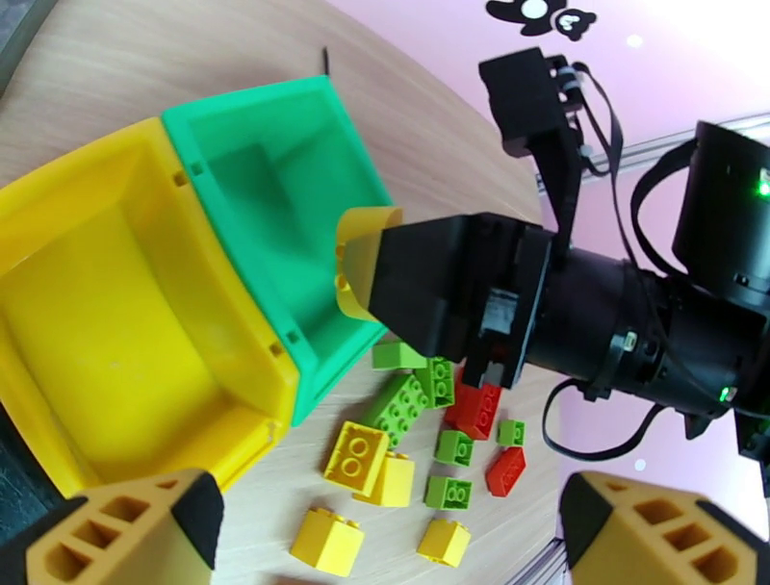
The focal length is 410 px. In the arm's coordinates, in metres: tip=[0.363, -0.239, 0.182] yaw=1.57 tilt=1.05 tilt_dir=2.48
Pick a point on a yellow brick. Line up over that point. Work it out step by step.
Yellow brick: at (330, 541)
Going straight down, the gripper lands at: (177, 436)
Error right in the image: about 0.094 m
Error up in the image: about -0.069 m
Image right, in the arm's axes = (cos(yaw), sin(yaw)) = (cos(1.57), sin(1.57)) = (0.001, 1.000)
Image up, in the arm's axes = (-sin(yaw), cos(yaw)) = (-1.000, 0.001)
Move = error right * image right + error up * image up = 0.094 * (0.001, 1.000) + (-0.069) * (-1.000, 0.001) = (0.069, 0.094) m
Goal = tip + move = (0.363, -0.239) + (0.069, 0.094) = (0.432, -0.145) m
Distance to move = sqrt(0.069^2 + 0.094^2) = 0.117 m
Already lined up (within 0.02 m)? 0.117 >= 0.02, so no
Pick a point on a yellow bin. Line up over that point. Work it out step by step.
Yellow bin: at (145, 367)
Going straight down, the gripper lands at: (177, 436)
Error right in the image: about -0.022 m
Error up in the image: about 0.038 m
Image right, in the arm's axes = (cos(yaw), sin(yaw)) = (cos(1.57), sin(1.57)) = (0.001, 1.000)
Image up, in the arm's axes = (-sin(yaw), cos(yaw)) = (-1.000, 0.001)
Move = error right * image right + error up * image up = -0.022 * (0.001, 1.000) + 0.038 * (-1.000, 0.001) = (-0.038, -0.022) m
Goal = tip + move = (0.363, -0.239) + (-0.038, -0.022) = (0.325, -0.261) m
Distance to move = sqrt((-0.038)^2 + (-0.022)^2) = 0.044 m
Already lined up (within 0.02 m)? 0.044 >= 0.02, so no
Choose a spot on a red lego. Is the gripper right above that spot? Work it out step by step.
Red lego: at (506, 470)
Going straight down, the gripper lands at: (177, 436)
Error right in the image: about 0.356 m
Error up in the image: about -0.051 m
Image right, in the arm's axes = (cos(yaw), sin(yaw)) = (cos(1.57), sin(1.57)) = (0.001, 1.000)
Image up, in the arm's axes = (-sin(yaw), cos(yaw)) = (-1.000, 0.001)
Move = error right * image right + error up * image up = 0.356 * (0.001, 1.000) + (-0.051) * (-1.000, 0.001) = (0.051, 0.356) m
Goal = tip + move = (0.363, -0.239) + (0.051, 0.356) = (0.414, 0.117) m
Distance to move = sqrt(0.051^2 + 0.356^2) = 0.360 m
Lined up (within 0.02 m)? 0.360 >= 0.02, so no
